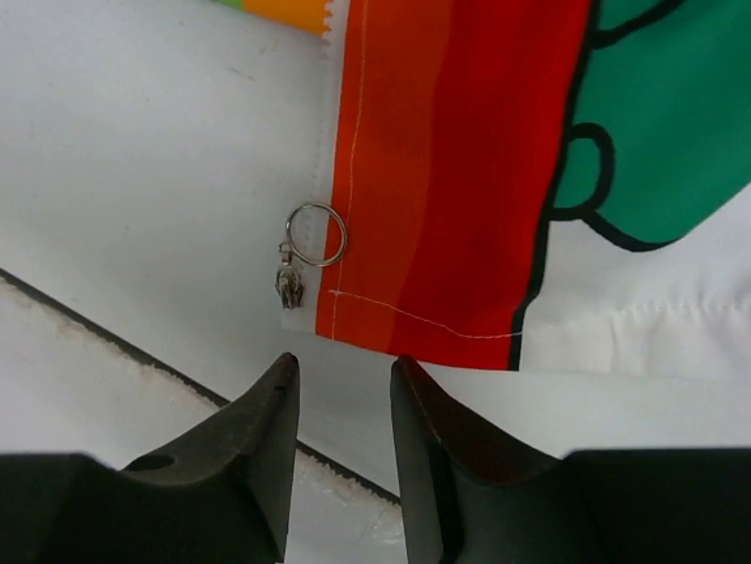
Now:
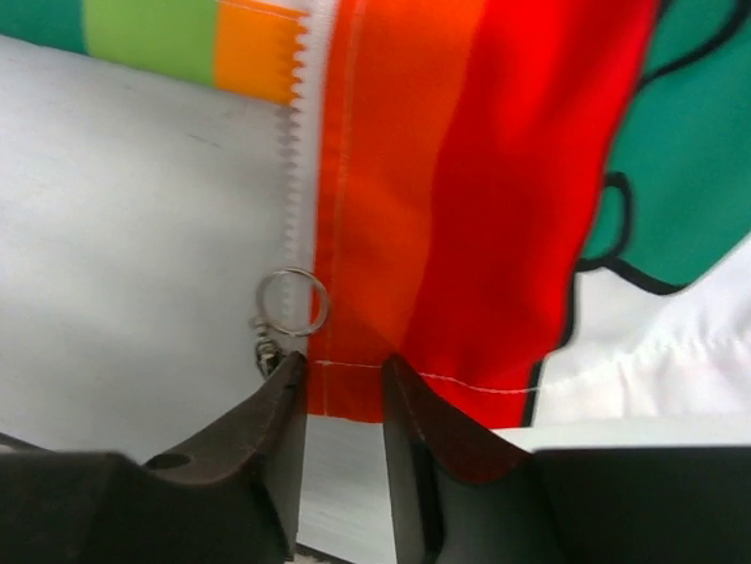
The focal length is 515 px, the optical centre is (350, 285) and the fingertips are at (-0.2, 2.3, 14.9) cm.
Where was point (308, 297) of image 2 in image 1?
[325, 230]
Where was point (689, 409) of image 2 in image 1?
[680, 373]
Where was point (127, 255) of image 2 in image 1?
[181, 178]
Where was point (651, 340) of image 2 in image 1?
[644, 298]
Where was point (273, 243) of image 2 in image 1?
[302, 178]
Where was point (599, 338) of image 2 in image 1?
[580, 290]
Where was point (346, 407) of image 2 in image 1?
[352, 334]
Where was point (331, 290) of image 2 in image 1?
[346, 226]
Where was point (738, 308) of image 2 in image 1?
[738, 275]
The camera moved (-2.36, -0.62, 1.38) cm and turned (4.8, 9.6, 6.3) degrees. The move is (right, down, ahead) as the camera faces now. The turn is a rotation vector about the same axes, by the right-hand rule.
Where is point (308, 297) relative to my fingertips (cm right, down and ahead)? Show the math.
Match in image 1: (325, 230)
Lens distortion: small
With the camera's turn undone = (325, 230) rotated by (-4.8, -9.6, -6.3) degrees = (234, 281)
Parallax in x = 234 − 308 = -74 px
Pixels from centre = 234 − 350 = -116 px
Depth = (focal length × move right − pixels from centre × move ahead) ÷ parallax = (515 × (-2.36) − (-116) × 1.38) ÷ (-74) = (-1215.4 − (-160.08)) ÷ (-74) = -1055.32 ÷ (-74) = 14.3 cm
Right of the camera = (x − centre x) × depth ÷ focal length = (308 − 350) × 14.3 ÷ 515 = -1.2 cm
Down from the camera = (y − centre y) × depth ÷ focal length = (297 − 285) × 14.3 ÷ 515 = 0.3 cm
Offset = (right, down, depth) − fingertips = (-1.2, 0.3, 14.3) − (-0.2, 2.3, 14.9) = (-1.0, -2.0, -0.6) cm
Would the fingertips close on that exact spot? maybe
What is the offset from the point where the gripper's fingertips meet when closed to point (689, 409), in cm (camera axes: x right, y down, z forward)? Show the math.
Match in image 1: (680, 373)
Lens distortion: small
With the camera's turn undone = (680, 373) rotated by (-4.8, -9.6, -6.3) degrees = (582, 379)
Parallax in x = 582 − 689 = -107 px
Pixels from centre = 582 − 350 = 232 px
Depth = (focal length × move right − pixels from centre × move ahead) ÷ parallax = (515 × (-2.36) − 232 × 1.38) ÷ (-107) = (-1215.4 − 320.16) ÷ (-107) = -1535.56 ÷ (-107) = 14.4 cm
Right of the camera = (x − centre x) × depth ÷ focal length = (689 − 350) × 14.4 ÷ 515 = 9.5 cm
Down from the camera = (y − centre y) × depth ÷ focal length = (409 − 285) × 14.4 ÷ 515 = 3.5 cm
Offset = (right, down, depth) − fingertips = (9.5, 3.5, 14.4) − (-0.2, 2.3, 14.9) = (9.7, 1.2, -0.5) cm
Would the fingertips close on that exact spot? no
